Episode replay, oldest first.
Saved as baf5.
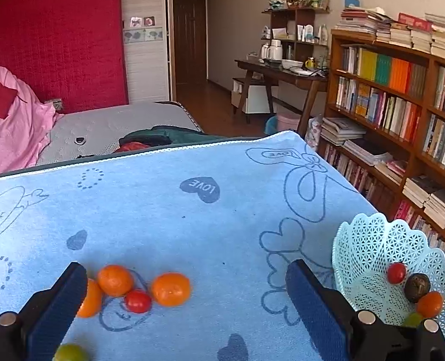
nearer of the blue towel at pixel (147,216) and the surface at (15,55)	the blue towel at pixel (147,216)
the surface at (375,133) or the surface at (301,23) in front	the surface at (375,133)
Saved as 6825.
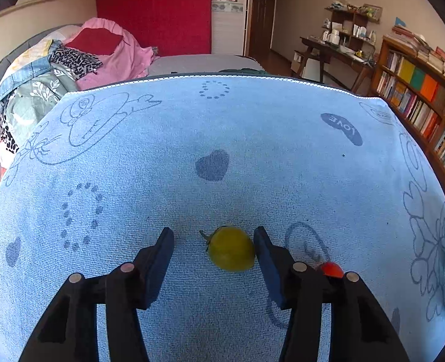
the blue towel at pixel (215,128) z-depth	0.20 m
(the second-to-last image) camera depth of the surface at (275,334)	0.23 m
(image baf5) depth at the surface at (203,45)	5.07 m
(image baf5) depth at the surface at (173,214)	0.38 m
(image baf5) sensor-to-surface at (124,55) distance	2.63 m
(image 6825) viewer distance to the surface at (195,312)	0.10 m
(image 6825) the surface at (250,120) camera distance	0.22 m
